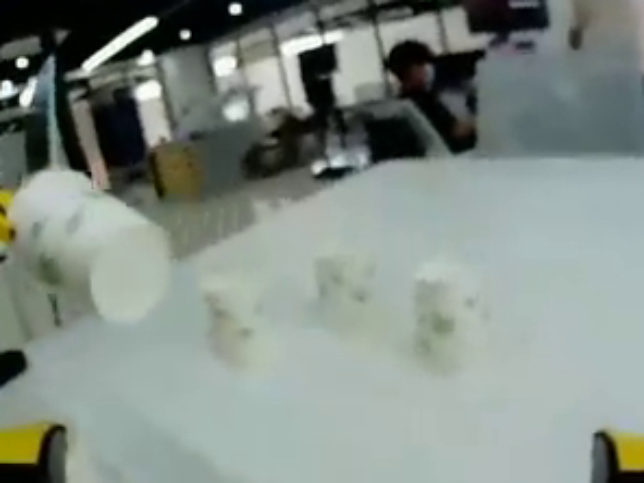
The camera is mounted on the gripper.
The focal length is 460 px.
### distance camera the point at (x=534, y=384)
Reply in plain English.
Roughly 0.319 metres.

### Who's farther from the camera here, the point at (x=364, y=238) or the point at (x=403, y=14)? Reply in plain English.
The point at (x=403, y=14) is farther.

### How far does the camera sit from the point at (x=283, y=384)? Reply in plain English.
Roughly 0.398 metres from the viewpoint.

